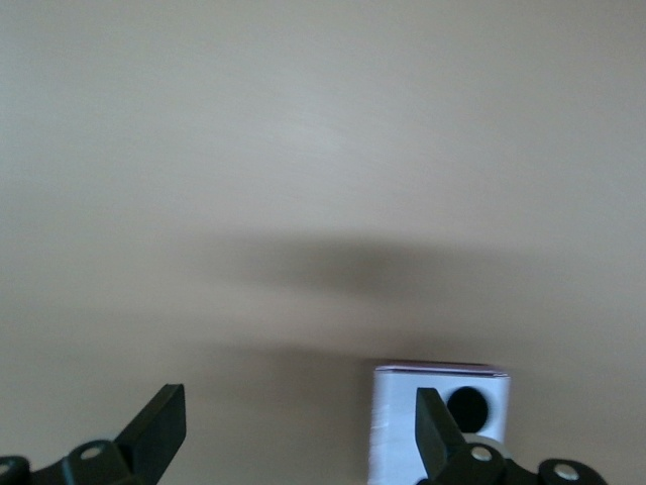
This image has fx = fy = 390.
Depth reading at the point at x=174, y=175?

0.232 m.

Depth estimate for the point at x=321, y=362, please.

0.243 m.

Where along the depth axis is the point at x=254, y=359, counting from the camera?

0.245 m.

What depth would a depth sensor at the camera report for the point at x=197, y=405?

0.251 m.

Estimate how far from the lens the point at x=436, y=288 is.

0.233 m.

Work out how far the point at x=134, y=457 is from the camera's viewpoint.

0.113 m.

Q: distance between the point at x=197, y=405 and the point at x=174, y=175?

0.146 m.

